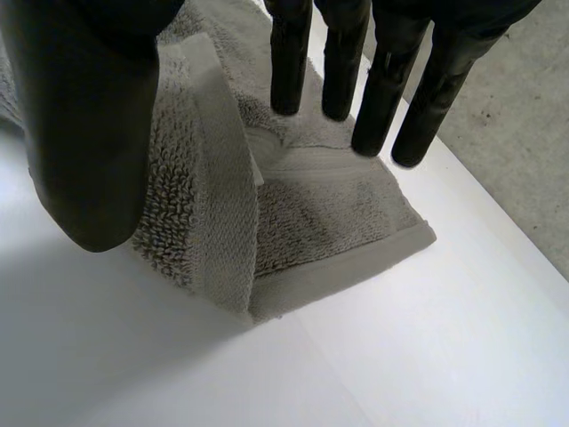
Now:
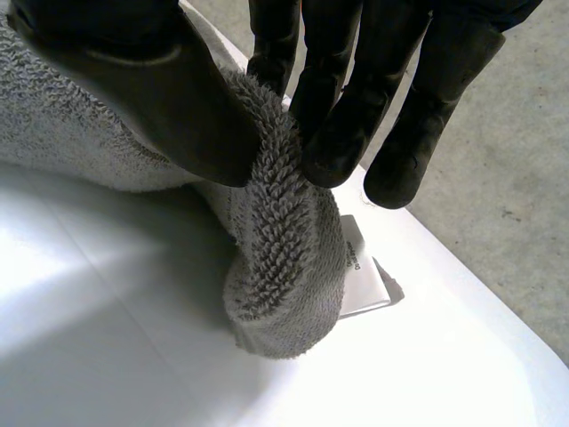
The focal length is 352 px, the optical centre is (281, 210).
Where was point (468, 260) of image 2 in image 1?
[545, 247]
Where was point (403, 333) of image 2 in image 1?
[487, 313]
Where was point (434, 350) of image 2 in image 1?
[516, 334]
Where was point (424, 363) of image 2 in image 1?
[508, 345]
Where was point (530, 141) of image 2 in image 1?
out of view
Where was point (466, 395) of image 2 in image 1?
[548, 383]
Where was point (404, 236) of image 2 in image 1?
[483, 215]
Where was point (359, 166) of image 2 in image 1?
[437, 138]
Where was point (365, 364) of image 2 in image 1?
[456, 338]
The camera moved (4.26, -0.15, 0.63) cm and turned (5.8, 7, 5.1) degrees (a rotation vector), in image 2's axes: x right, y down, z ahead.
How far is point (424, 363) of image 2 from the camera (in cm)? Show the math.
Same point in image 1: (508, 345)
Lens distortion: small
Corrected for the turn = (508, 345) rotated by (-5.8, -7, -5.1) degrees = (471, 358)
Shift in x = 471 - 424 = 47 px
Pixels from centre = 471 - 281 = 190 px
Depth = (focal length * move right - pixels from centre * move ahead) / shift = (352 * 4.26 - 190 * 0.63) / 47 = (1499.52 - 119.7) / 47 = 1379.82 / 47 = 29.4 cm
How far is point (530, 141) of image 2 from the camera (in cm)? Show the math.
Same point in image 1: out of view, so can't triangulate
Depth ≈ 52.2 cm
